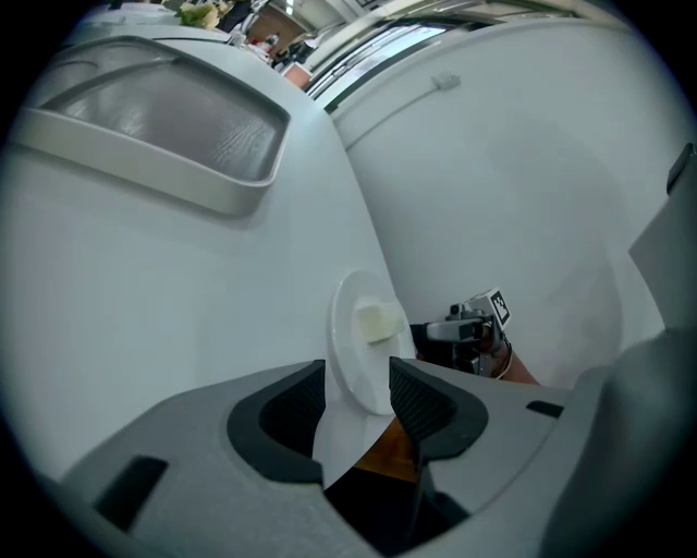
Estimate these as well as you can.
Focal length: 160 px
Tell me the distance from the camera to point (412, 377).
[A] 13.1 cm
[B] 6.8 cm
[C] 3.5 cm
Answer: B
What is the depth separation between point (293, 267) and point (469, 190), the farther of the two?
[A] 21.1 cm
[B] 45.1 cm
[C] 96.5 cm
Answer: A
Is point (490, 197) in excess of 10 cm from the lens?
[A] No
[B] Yes
Answer: B
How far off is point (315, 145) from whoever took this picture?
[A] 28.8 cm
[B] 112.3 cm
[C] 71.3 cm
[D] 45.3 cm
Answer: A
If you measured from the camera, would point (298, 137) or point (387, 168) be closer?
[A] point (298, 137)
[B] point (387, 168)
Answer: A
